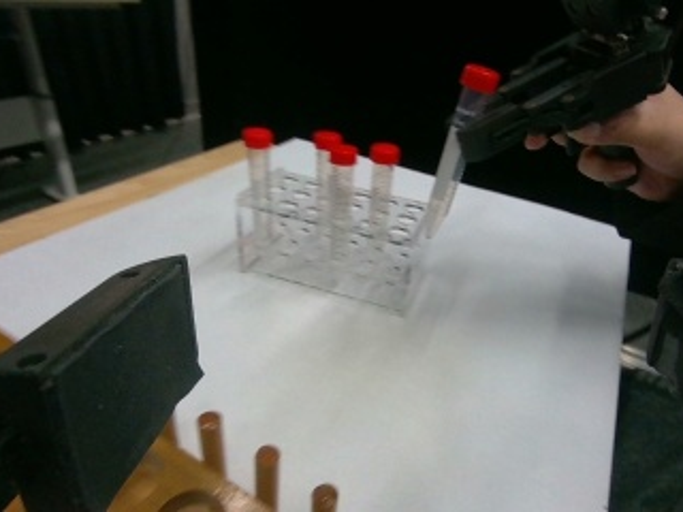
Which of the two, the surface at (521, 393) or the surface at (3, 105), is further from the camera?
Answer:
surface at (3, 105)
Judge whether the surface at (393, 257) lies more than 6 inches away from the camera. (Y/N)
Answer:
Y
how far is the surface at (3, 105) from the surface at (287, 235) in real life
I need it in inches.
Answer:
65.3
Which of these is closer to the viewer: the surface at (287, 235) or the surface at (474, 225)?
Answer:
surface at (287, 235)
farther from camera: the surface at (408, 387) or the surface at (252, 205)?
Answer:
surface at (252, 205)
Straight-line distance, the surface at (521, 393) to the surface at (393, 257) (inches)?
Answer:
5.4
